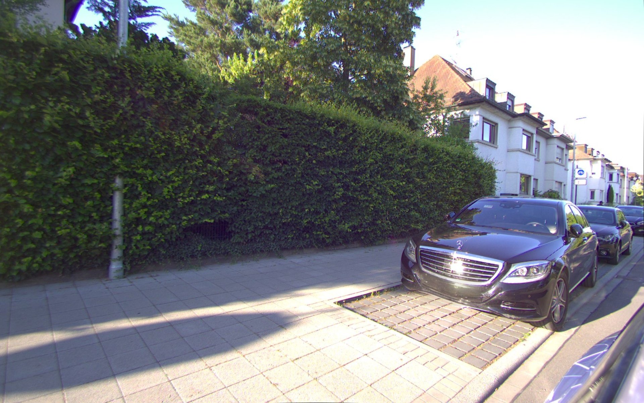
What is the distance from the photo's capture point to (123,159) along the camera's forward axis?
183 inches

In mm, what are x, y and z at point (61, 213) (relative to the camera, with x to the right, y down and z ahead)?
(-3270, 193, 4247)

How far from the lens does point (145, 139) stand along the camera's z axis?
4.80m

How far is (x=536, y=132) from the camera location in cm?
2460

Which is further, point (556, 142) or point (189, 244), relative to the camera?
point (556, 142)

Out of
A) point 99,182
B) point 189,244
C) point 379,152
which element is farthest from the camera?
point 379,152

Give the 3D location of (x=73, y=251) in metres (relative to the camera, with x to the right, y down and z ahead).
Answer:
(-3.21, 0.68, 4.38)

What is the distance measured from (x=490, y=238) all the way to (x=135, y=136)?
496cm

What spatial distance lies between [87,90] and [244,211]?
9.45ft

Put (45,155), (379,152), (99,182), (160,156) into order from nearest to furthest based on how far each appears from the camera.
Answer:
(45,155), (99,182), (160,156), (379,152)

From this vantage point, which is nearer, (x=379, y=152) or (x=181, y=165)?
(x=181, y=165)

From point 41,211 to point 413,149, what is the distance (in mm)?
8085

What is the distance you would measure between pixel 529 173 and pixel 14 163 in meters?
27.9

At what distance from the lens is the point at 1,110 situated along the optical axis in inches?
147

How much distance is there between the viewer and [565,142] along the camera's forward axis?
30.0 m

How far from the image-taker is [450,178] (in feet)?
34.9

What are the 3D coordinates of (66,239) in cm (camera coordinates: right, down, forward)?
(-328, 53, 435)

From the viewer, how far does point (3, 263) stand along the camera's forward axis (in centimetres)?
394

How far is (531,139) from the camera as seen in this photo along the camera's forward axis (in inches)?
977

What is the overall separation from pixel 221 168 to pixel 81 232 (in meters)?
2.15

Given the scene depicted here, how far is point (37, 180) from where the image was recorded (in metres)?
4.08

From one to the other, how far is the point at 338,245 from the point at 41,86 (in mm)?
5925

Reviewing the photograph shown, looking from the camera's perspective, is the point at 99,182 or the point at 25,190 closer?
the point at 25,190
